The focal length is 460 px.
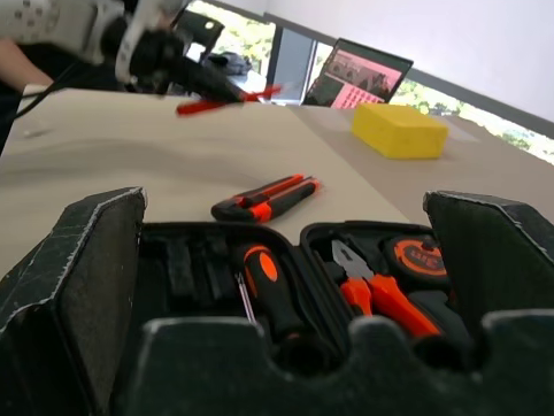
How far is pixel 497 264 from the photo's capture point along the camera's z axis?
3.01 inches

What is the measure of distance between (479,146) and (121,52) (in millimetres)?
599

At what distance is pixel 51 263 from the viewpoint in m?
0.06

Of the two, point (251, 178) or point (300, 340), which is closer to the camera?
point (300, 340)

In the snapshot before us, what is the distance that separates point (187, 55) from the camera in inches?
15.25

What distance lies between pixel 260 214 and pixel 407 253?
0.12 m

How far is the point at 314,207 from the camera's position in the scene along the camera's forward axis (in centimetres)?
45.1

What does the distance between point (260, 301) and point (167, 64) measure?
0.22 metres

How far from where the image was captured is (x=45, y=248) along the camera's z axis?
2.54 inches

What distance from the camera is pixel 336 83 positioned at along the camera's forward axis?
114.5 centimetres

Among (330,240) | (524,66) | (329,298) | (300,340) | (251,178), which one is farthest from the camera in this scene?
(524,66)

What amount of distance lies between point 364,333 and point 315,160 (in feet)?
1.70

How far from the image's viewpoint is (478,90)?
97.1 centimetres

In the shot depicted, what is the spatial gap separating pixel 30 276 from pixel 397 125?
0.59 metres

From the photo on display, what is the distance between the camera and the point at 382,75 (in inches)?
39.73

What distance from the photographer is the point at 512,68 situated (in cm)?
90.9

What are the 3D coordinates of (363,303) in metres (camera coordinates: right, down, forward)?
(0.055, 0.060, 0.292)

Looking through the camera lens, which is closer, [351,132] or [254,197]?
[254,197]

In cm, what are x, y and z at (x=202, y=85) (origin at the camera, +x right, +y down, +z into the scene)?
(-6.5, -10.9, 39.4)

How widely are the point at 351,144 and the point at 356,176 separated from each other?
0.392 feet

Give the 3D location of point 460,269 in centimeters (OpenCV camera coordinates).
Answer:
(3.6, 1.2, 9.0)

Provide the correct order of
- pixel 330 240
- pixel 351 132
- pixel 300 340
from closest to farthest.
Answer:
pixel 300 340, pixel 330 240, pixel 351 132

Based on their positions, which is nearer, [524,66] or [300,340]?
[300,340]
